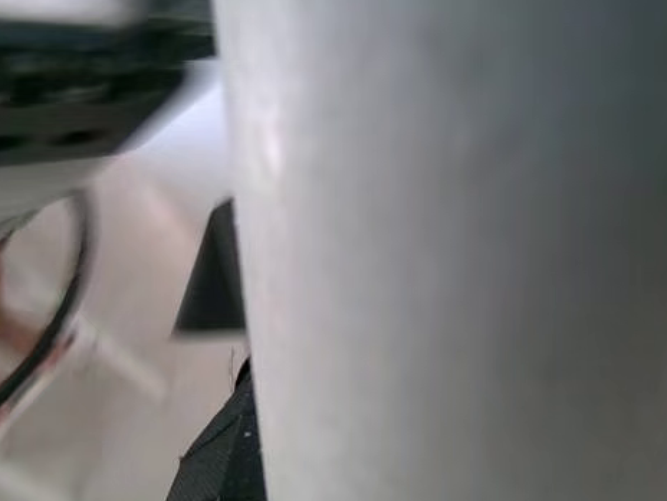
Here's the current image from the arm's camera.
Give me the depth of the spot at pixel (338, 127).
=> 4.3 cm
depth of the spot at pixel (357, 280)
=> 4.6 cm
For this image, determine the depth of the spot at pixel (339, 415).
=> 5.2 cm
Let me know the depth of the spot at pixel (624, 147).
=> 3.7 cm
